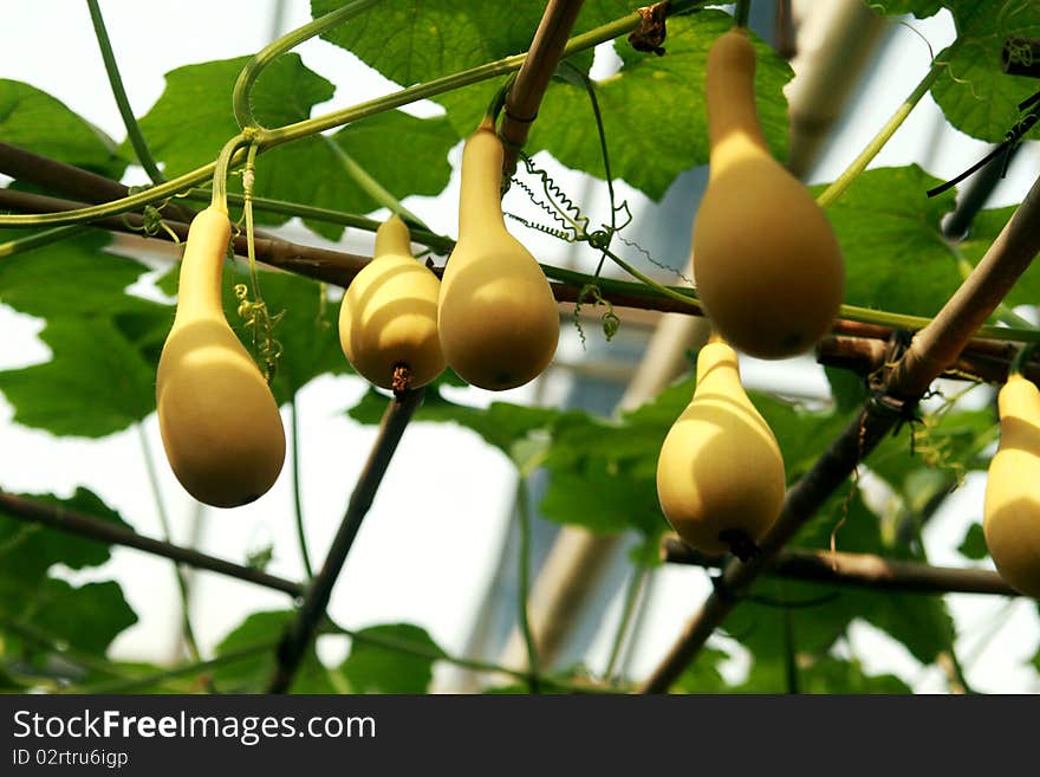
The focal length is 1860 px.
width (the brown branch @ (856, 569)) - 0.02 m
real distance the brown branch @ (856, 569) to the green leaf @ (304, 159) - 0.57 m
